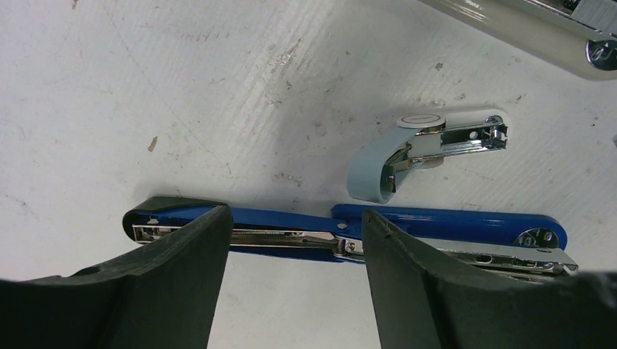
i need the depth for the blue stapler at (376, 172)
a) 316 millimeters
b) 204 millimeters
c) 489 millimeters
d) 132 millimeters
d
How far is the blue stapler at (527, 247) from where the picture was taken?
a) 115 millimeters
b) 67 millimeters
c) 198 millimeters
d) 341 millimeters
c
